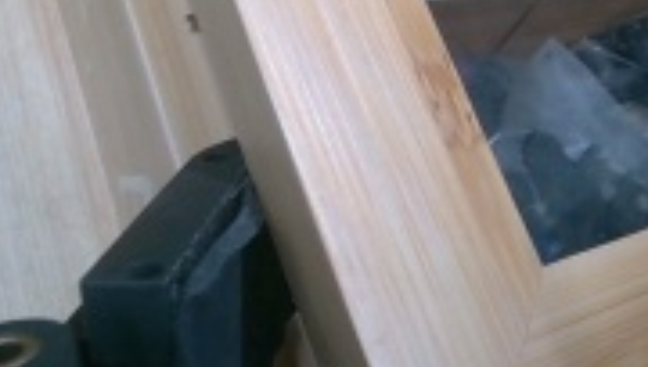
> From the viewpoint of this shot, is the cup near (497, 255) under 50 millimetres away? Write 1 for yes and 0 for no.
I can't find the cup in this picture.
> Give the pixel coordinates of the windowed lid.
(300, 30)
